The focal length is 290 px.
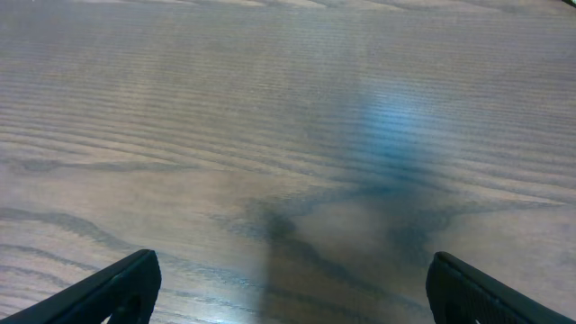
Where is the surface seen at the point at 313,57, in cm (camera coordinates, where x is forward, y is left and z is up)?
(25.2, -2.0, 9.1)

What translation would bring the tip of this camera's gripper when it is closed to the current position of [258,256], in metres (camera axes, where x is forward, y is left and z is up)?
(0.091, 0.019, -0.026)

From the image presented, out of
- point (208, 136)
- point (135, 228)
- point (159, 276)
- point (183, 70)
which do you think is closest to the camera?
point (159, 276)

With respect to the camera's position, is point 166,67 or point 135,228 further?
point 166,67

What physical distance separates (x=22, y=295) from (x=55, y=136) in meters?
0.122

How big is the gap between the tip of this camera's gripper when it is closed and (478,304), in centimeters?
5.3

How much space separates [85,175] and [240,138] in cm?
12.3

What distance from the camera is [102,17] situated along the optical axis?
11.79 inches

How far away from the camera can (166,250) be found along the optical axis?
192 millimetres

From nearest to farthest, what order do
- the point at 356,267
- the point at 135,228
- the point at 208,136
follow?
the point at 356,267 → the point at 135,228 → the point at 208,136

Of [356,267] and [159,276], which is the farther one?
[356,267]

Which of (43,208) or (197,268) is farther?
(43,208)

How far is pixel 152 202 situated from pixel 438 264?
0.187 meters

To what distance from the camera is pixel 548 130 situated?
0.206 metres

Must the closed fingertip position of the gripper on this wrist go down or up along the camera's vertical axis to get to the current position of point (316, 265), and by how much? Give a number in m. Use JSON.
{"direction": "down", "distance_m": 0.030}

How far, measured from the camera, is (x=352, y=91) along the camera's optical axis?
23.4 centimetres

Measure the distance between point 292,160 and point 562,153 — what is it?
0.606 ft

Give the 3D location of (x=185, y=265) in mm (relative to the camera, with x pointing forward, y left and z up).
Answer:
(187, 67, -66)

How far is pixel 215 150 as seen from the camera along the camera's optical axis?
0.221m

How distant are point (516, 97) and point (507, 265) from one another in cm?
12.7

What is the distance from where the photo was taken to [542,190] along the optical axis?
0.618 feet

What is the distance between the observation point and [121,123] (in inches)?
9.43

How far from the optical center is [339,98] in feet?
0.760

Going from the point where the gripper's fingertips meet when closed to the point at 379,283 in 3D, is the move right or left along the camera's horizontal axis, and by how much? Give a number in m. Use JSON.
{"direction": "right", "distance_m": 0.054}

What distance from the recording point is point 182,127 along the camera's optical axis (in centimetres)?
23.3

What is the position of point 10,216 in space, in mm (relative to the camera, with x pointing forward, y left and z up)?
(213, 206, -40)

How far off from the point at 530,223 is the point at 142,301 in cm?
21.5
